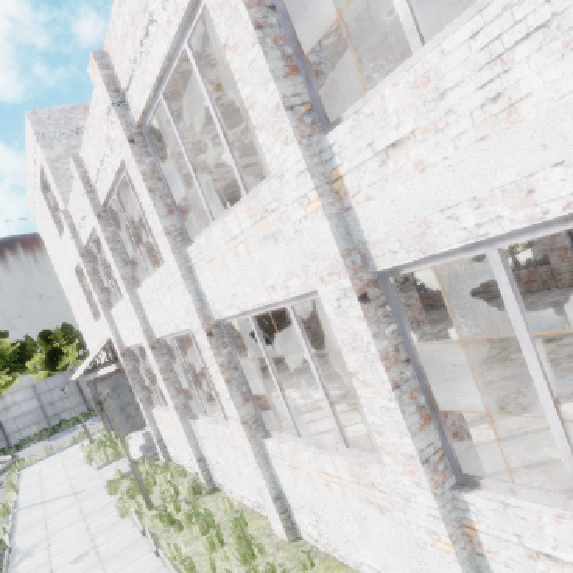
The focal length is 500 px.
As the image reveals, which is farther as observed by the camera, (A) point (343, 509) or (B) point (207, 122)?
(B) point (207, 122)

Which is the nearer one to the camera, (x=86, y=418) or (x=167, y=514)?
(x=167, y=514)

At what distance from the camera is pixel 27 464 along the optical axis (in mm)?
25920

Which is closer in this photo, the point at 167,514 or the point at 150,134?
the point at 150,134

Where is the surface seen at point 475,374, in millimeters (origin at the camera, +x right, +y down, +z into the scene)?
(3738, 1748, 9728)

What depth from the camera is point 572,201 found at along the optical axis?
287cm

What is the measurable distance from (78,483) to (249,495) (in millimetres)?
11081

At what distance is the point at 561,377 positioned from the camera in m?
8.00

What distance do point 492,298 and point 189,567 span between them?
40.2ft

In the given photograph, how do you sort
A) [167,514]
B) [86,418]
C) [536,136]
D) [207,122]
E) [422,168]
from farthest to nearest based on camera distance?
[86,418], [167,514], [207,122], [422,168], [536,136]

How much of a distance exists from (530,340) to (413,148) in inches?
64.3

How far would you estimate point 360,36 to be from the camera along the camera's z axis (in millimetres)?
9159

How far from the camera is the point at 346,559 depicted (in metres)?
7.29

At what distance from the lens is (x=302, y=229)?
4.94 metres

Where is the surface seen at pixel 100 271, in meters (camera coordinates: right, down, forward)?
(-6.13, -0.46, 16.56)

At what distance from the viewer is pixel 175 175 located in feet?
28.7

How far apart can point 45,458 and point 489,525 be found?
89.4 ft

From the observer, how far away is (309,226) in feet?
15.9

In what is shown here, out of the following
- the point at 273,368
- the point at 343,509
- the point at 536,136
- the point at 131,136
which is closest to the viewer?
the point at 536,136

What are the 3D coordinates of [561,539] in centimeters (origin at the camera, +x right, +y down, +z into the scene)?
(212, 195, 375)

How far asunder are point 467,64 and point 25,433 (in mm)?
41569

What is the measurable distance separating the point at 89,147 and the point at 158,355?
516 cm

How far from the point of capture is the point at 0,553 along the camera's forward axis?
45.9ft
